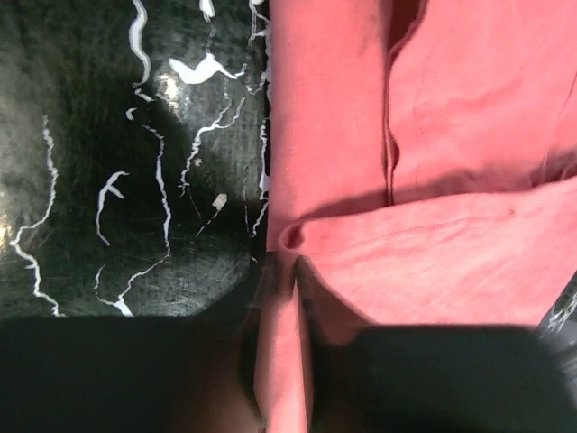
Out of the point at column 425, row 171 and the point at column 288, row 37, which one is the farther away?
the point at column 425, row 171
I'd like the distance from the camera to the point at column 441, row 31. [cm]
about 13.7 centimetres
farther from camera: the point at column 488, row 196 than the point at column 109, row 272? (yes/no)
yes
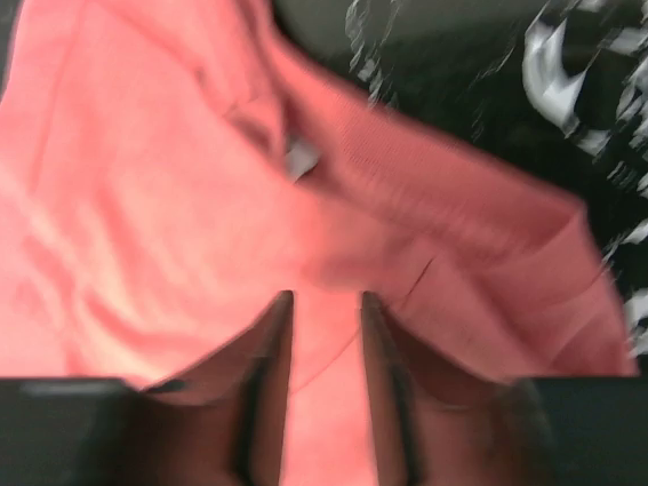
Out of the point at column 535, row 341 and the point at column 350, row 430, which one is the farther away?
the point at column 350, row 430
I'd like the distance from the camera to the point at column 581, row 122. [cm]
about 12.1 centimetres
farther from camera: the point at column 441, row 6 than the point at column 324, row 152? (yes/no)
no
